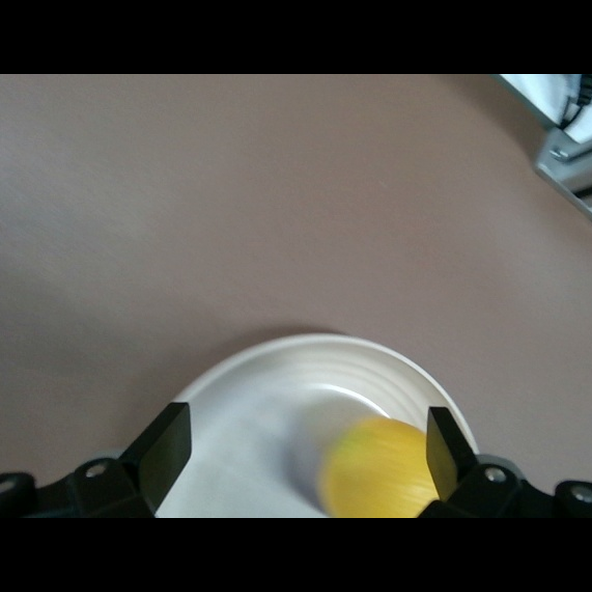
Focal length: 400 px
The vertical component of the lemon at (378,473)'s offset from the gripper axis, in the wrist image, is 2.8 cm down.
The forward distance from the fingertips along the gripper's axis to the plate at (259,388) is 4.8 cm.
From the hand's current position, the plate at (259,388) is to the left.
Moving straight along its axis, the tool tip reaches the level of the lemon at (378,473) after 1.1 cm.
